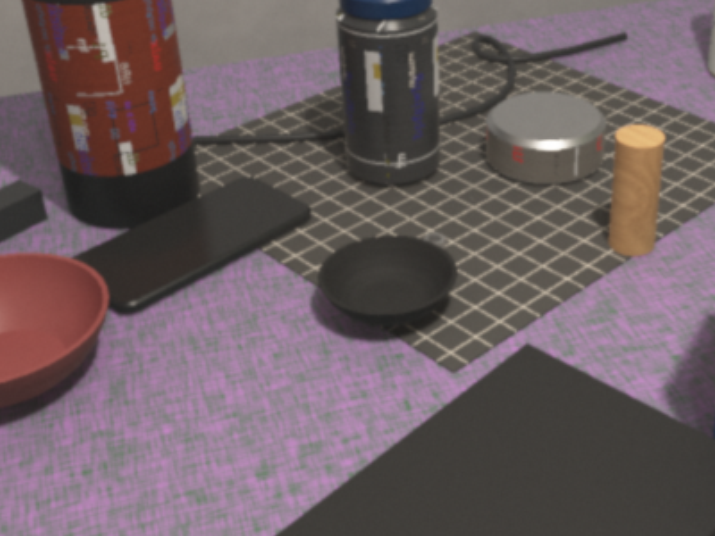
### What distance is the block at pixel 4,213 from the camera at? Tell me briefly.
76.8 cm from the camera.

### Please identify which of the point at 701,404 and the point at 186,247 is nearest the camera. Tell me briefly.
the point at 701,404

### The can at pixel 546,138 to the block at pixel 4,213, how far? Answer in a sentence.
It's about 35.7 cm.

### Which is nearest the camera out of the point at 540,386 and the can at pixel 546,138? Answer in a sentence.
The point at 540,386 is closest.

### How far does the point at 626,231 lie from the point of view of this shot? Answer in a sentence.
That's 70.4 cm.

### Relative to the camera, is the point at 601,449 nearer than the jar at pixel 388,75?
Yes.

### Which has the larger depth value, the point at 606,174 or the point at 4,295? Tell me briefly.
The point at 606,174, by depth.

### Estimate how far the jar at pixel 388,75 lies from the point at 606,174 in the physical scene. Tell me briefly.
17.4 cm

